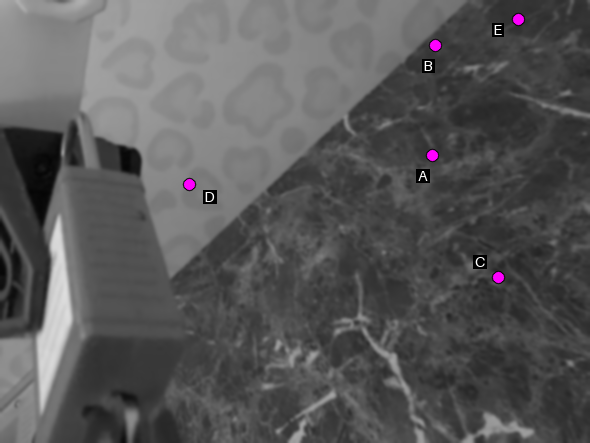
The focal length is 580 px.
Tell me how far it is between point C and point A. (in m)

0.144 metres

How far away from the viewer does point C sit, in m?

0.462 metres

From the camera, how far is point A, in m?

0.573 metres

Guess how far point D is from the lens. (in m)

0.743 metres

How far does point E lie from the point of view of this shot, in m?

0.619 metres

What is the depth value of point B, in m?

0.674 metres

